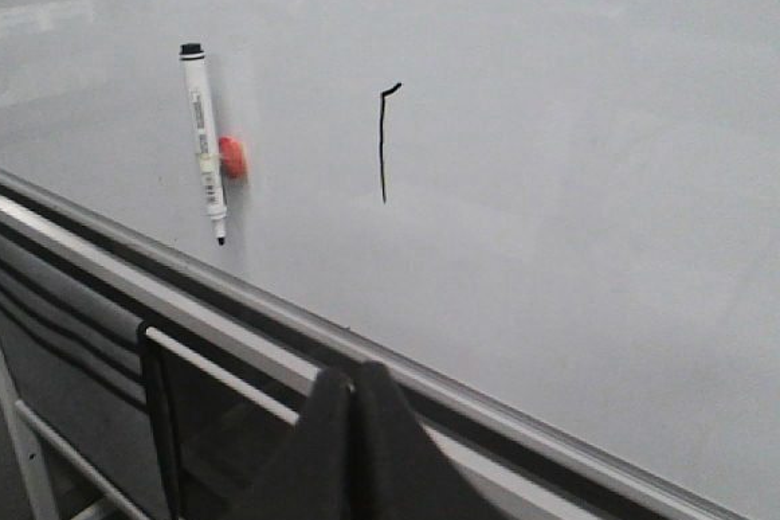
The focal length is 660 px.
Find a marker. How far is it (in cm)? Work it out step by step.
Pixel: (208, 156)
Edges: (190, 43), (221, 243)
Size in the image = √((221 − 190)² + (243 − 43)²) = 202 px
Actual size ≈ 14.2 cm
Depth = focal length × actual size / size in the image = 660 × 14.2 / 202 = 46.4 cm
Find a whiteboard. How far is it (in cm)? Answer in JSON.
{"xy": [567, 253], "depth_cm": 30.9}
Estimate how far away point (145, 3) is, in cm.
45.2
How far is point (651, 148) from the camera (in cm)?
26.7
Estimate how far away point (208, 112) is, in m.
0.426
